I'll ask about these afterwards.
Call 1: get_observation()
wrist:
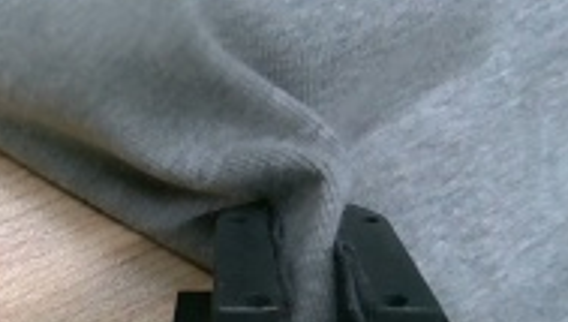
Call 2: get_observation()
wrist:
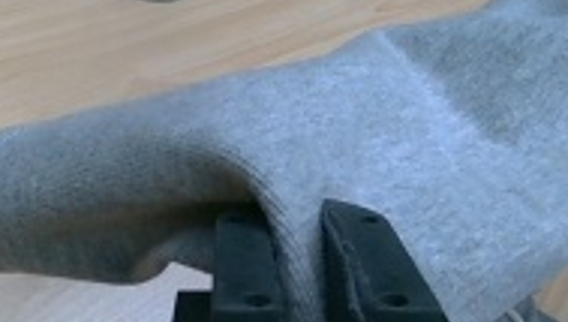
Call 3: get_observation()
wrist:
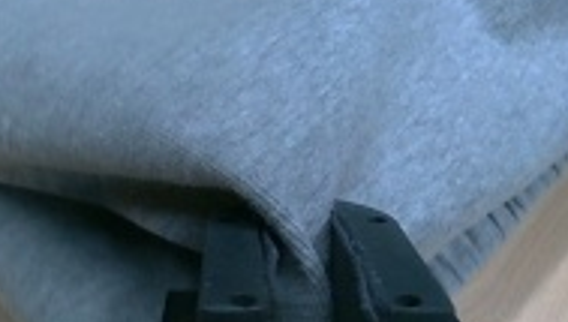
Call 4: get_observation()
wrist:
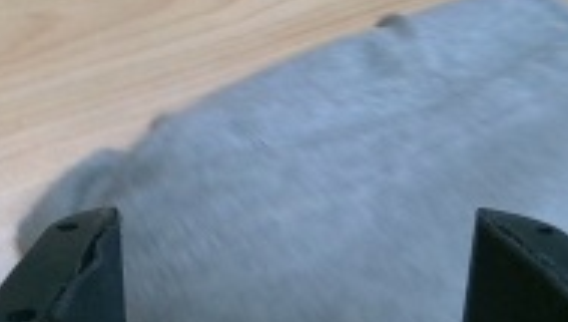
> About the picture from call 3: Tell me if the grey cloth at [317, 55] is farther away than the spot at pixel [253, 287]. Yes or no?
Yes
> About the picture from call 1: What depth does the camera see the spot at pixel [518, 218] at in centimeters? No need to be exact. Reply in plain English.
Around 11 centimetres.
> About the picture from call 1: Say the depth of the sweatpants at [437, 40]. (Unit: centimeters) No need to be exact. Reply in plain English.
Maybe 12 centimetres.
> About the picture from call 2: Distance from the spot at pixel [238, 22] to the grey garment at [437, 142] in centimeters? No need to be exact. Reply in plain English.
29 centimetres
